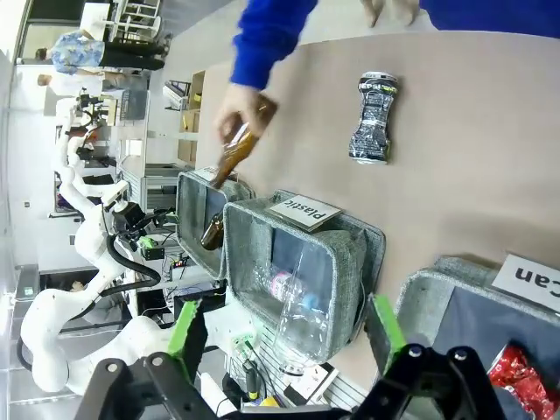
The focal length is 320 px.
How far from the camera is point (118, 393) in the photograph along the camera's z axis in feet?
0.267

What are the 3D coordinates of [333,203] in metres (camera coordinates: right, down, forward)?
(0.079, -0.019, 0.460)

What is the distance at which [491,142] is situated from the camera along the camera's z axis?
298mm

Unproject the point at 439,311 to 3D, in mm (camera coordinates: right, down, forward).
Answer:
(200, 119, 350)

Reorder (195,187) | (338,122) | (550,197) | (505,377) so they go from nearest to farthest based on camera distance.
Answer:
(550,197), (505,377), (338,122), (195,187)

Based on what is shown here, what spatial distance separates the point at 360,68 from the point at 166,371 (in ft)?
1.414

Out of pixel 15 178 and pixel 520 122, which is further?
pixel 15 178

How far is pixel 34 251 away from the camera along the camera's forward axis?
10.427 feet

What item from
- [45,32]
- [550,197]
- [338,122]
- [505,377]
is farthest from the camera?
[45,32]

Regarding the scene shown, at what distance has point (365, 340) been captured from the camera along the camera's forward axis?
1.456ft

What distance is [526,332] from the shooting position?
27.1cm

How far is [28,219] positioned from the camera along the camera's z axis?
3.072 meters

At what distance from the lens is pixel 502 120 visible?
0.933 ft

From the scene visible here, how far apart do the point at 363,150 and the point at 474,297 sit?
0.237 meters

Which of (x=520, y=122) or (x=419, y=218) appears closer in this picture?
(x=520, y=122)

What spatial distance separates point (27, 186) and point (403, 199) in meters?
4.207

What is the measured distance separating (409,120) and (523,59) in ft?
0.567

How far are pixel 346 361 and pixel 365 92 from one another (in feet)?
1.352

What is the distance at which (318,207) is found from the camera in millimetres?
473

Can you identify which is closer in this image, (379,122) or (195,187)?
(379,122)

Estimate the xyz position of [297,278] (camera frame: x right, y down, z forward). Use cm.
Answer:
(2.9, 10.3, 51.9)

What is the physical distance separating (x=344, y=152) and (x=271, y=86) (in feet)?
0.624

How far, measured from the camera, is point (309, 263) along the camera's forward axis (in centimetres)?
50.0
